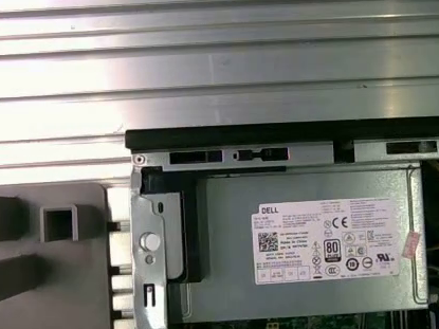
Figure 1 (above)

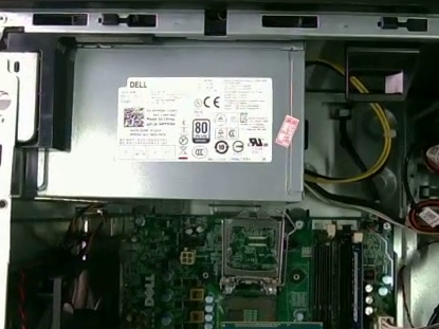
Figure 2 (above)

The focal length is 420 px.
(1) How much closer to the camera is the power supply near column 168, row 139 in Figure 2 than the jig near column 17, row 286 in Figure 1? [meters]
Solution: 0.135 m.
